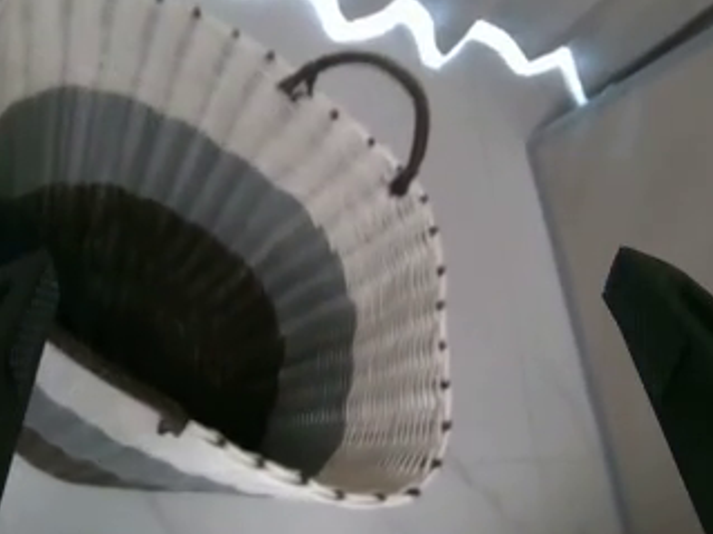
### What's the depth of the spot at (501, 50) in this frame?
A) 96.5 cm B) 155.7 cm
B

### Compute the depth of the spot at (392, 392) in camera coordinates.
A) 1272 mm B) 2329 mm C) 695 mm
C

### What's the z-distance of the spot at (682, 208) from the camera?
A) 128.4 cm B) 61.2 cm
A

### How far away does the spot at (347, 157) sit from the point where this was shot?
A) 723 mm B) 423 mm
A

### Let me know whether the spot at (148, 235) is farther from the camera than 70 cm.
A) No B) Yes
B

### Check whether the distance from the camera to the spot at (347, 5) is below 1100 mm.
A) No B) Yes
A

